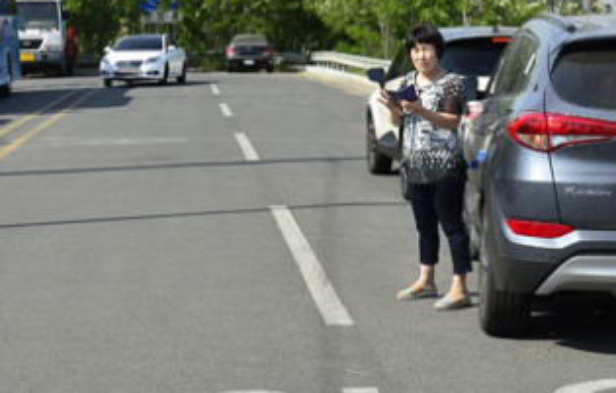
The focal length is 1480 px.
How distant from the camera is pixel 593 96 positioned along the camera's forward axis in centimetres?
727

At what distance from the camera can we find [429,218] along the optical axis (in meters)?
8.78

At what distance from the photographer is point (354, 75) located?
45.9 m

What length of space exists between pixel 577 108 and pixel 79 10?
232ft

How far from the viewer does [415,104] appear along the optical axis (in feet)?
27.5

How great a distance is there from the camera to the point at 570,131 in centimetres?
720

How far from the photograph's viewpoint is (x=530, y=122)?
731cm

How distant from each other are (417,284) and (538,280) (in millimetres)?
1637

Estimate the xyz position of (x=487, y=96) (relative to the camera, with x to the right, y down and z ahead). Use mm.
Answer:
(1070, -593, 8830)

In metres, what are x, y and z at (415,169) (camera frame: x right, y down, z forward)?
(0.62, -0.16, 8.60)

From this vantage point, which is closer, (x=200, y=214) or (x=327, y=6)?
(x=200, y=214)

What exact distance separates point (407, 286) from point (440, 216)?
2.52 ft

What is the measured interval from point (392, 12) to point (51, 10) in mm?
12887

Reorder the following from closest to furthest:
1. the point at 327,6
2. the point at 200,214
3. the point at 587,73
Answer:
the point at 587,73 → the point at 200,214 → the point at 327,6

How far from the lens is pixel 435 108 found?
28.0ft

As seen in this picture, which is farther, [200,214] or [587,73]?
[200,214]

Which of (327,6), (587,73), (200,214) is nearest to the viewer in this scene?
(587,73)

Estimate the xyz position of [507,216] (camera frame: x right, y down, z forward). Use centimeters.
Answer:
(100, 10, 741)

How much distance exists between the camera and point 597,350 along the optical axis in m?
7.49

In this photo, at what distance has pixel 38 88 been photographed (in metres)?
41.3

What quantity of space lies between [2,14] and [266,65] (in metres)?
25.9

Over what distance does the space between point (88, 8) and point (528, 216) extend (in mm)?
71183
